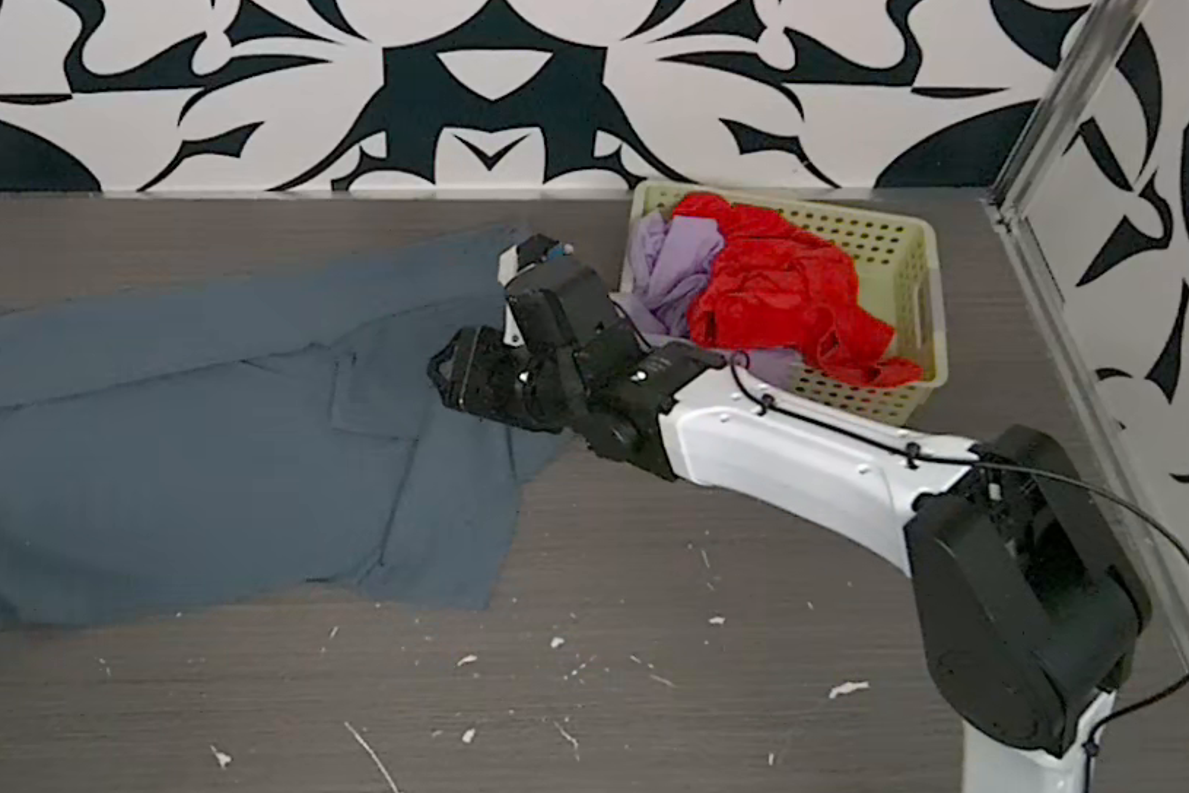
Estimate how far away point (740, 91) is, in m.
1.182
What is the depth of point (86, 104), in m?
1.190
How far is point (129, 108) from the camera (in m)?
1.193
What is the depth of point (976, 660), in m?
0.516
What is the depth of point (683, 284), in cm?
107.3
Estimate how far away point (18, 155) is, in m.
1.232
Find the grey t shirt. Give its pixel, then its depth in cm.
(283, 416), 105.1 cm
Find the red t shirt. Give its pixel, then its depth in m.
(772, 286), 1.003 m
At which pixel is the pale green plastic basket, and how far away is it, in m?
(896, 260), 1.140 m
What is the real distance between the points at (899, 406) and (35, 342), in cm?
82.8
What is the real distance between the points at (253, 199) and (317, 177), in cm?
7.9
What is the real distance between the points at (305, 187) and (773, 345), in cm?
56.5
